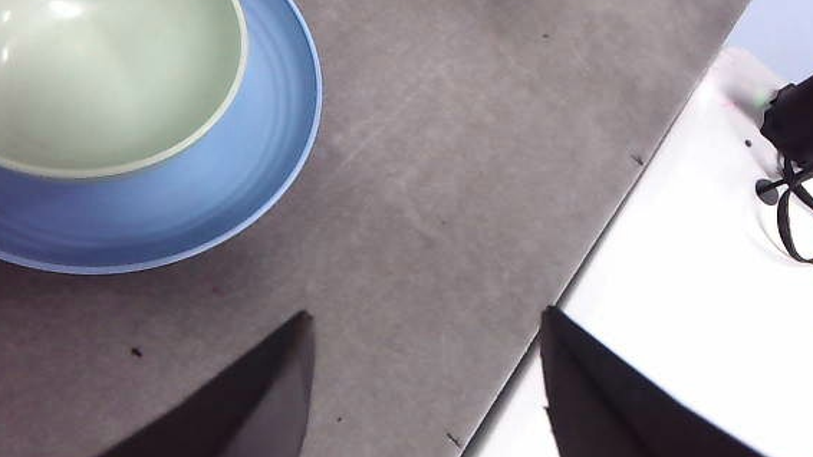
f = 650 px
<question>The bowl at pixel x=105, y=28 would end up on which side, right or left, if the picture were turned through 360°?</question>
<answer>Left.</answer>
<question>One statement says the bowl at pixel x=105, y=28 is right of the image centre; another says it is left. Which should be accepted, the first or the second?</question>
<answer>The second.</answer>
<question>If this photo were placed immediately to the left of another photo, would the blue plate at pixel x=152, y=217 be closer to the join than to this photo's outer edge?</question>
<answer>No.</answer>
